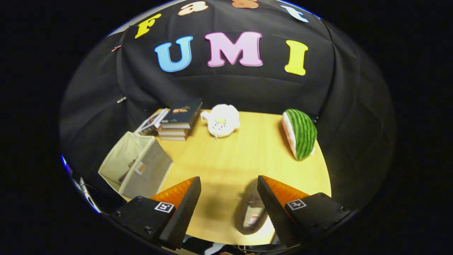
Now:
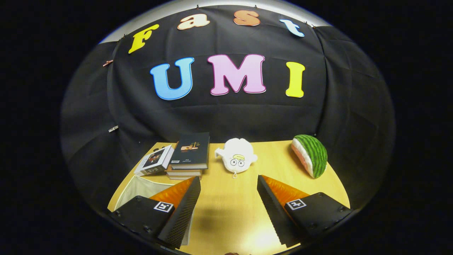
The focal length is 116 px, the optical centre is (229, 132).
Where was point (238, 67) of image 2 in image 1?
[234, 42]
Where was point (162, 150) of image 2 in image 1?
[159, 113]
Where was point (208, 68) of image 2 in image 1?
[206, 44]
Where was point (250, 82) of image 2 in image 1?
[246, 56]
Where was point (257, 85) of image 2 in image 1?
[253, 58]
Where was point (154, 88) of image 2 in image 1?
[158, 63]
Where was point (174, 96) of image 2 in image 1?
[175, 68]
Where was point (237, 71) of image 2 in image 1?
[233, 46]
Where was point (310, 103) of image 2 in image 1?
[314, 84]
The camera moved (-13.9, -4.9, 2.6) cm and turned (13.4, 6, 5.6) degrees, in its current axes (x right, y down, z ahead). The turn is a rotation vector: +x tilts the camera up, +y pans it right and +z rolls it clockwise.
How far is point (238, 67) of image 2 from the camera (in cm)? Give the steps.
Match in image 1: (234, 42)
Lens distortion: too large to triangulate
Depth by eye ≈ 62.9 cm
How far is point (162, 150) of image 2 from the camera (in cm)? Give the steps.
Match in image 1: (159, 113)
Lens distortion: too large to triangulate
Depth by eye ≈ 54.7 cm
